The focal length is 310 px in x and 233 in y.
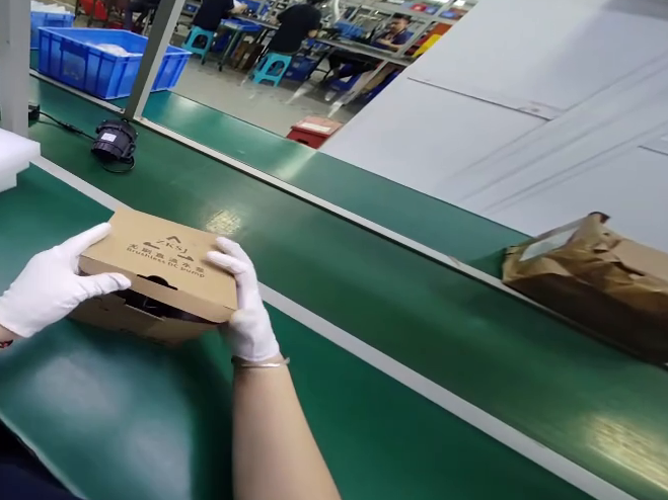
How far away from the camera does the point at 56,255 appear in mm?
208

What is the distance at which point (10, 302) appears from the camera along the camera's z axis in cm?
17.3

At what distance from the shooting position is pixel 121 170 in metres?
0.62

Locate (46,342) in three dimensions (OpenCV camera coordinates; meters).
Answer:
(-0.309, 0.170, 0.307)

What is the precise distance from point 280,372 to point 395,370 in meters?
0.29

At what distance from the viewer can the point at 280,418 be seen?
0.35m

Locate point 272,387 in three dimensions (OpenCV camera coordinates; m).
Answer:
(-0.050, 0.180, 0.360)

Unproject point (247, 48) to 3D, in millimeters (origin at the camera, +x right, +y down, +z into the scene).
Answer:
(-787, -3407, 4119)

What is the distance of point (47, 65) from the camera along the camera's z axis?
709 mm

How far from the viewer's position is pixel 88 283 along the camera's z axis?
224mm

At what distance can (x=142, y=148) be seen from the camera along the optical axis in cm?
74.1

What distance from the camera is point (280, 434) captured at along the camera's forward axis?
0.35 m

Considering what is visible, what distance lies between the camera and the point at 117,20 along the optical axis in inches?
140.23
